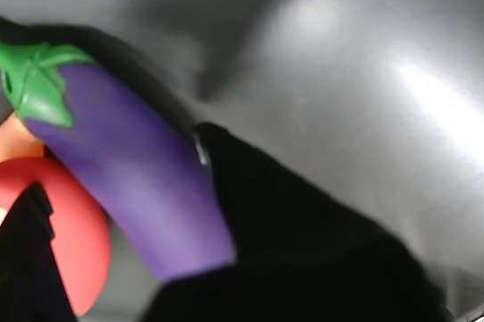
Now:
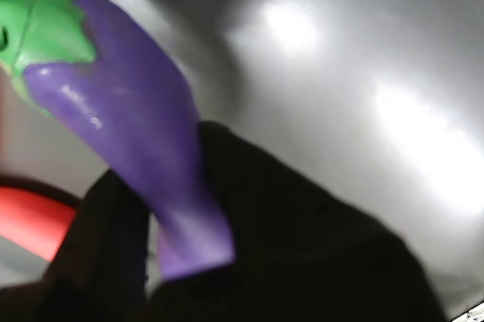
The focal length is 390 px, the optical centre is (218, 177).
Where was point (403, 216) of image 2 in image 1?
[451, 238]
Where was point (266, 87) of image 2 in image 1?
[335, 134]
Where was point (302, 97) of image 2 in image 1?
[373, 143]
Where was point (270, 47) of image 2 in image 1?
[344, 93]
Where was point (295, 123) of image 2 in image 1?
[361, 168]
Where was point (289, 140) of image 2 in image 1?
[352, 184]
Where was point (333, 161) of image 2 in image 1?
[393, 199]
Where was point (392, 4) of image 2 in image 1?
[476, 44]
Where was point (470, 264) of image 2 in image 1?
out of view
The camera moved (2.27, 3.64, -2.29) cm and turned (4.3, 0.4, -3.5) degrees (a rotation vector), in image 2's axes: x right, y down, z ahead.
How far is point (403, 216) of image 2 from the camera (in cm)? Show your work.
Same point in image 1: (451, 238)
Lens distortion: too large to triangulate
Estimated depth ≈ 21.8 cm
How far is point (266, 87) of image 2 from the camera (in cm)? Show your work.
Same point in image 1: (335, 134)
Lens distortion: small
Without the rotation = (335, 134) rotated by (-4.3, -0.4, 3.5) degrees = (333, 171)
Shift in y = 171 − 87 = 84 px
Pixels from centre = 171 − 177 = -6 px
Depth = (focal length × move down − pixels from centre × move ahead) ÷ shift = (390 × 3.64 − (-6) × (-2.29)) ÷ 84 = (1419.6 − 13.74) ÷ 84 = 1405.86 ÷ 84 = 16.7 cm
